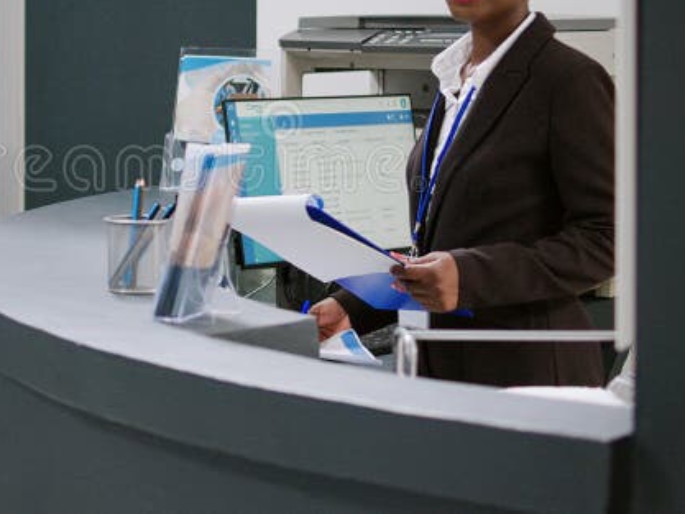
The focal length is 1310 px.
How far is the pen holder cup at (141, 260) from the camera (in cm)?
172.9
